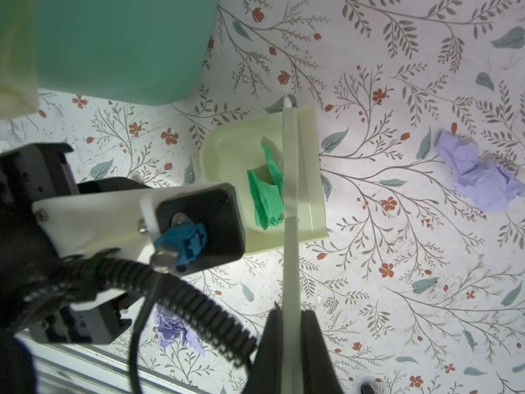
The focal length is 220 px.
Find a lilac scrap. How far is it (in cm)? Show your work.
Position in the image: (484, 182)
Edge pixels: (436, 142), (508, 202)
Size in the image = √((508 - 436)² + (202 - 142)²) = 94 px
Physical size ≈ 9.3 cm
Distance from the camera = focal length · physical size / size in the image = 220 · 9.3 / 94 = 21.8 cm
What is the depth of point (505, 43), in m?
0.216
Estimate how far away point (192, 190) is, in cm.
10.0
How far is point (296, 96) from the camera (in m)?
0.226
